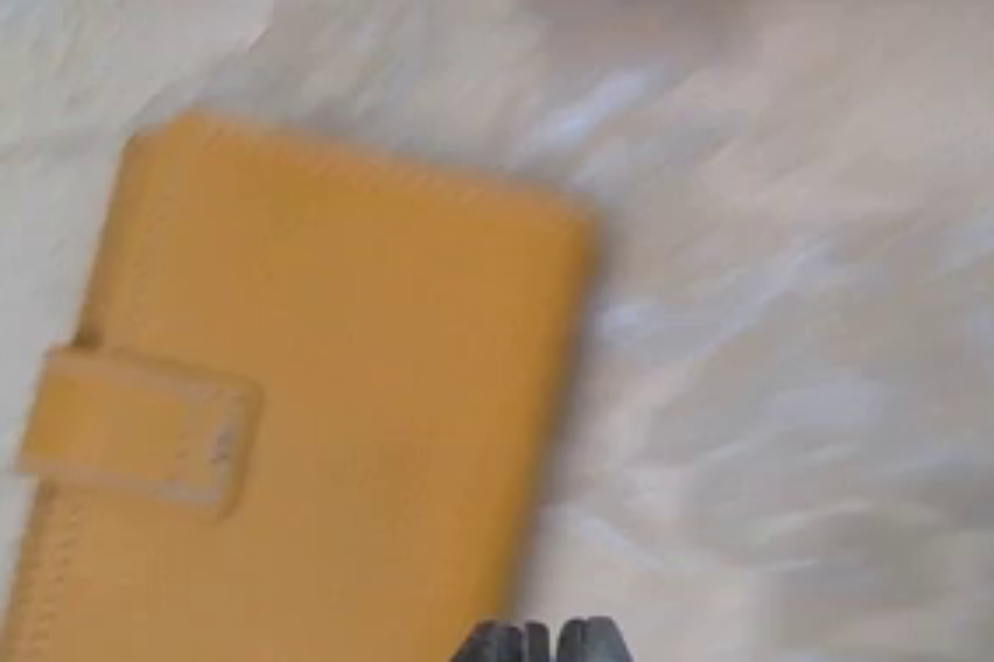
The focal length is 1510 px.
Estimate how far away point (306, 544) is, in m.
0.226
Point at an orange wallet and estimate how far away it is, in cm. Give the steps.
Position in the image: (295, 404)
Edges: (32, 404), (523, 530)
Span in pixels = sqrt((523 - 32)**2 + (530 - 404)**2) = 507 px
True span ~ 8.0 cm
Distance = focal length * true span / span in pixels = 1510 * 8.0 / 507 = 23.8 cm
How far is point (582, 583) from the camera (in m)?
0.239
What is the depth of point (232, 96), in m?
0.261
